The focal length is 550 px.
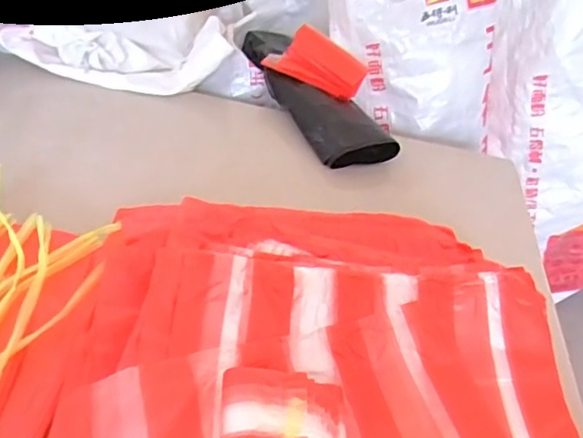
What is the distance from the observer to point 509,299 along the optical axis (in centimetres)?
46.9

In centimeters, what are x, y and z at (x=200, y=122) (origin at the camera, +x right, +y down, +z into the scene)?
(-12.6, -13.5, 77.2)

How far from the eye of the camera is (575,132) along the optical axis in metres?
0.911

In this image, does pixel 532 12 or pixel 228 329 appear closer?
pixel 228 329

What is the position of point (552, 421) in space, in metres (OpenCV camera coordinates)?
(0.204, 0.158, 0.433)

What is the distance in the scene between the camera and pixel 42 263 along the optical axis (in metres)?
0.471

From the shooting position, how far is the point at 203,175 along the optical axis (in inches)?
26.88

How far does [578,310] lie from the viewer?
3.693ft

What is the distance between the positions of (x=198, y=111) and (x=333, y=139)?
210 mm

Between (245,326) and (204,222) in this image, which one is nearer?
(245,326)

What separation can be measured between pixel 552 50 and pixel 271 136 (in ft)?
1.515

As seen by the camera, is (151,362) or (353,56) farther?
(353,56)

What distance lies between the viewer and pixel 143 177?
65.0 centimetres

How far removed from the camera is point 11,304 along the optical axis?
450mm

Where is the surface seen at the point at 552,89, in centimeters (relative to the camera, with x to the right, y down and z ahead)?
(41.7, -20.6, 88.4)

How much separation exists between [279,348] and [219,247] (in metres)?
0.103

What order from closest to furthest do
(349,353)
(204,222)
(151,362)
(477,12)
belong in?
(151,362) → (349,353) → (204,222) → (477,12)

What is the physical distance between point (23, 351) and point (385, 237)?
352mm

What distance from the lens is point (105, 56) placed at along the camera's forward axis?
2.510 ft

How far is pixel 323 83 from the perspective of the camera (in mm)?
791

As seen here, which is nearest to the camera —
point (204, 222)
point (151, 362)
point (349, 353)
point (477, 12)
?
point (151, 362)

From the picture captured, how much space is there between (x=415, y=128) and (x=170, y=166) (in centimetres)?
39.2

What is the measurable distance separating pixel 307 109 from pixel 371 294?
348 mm
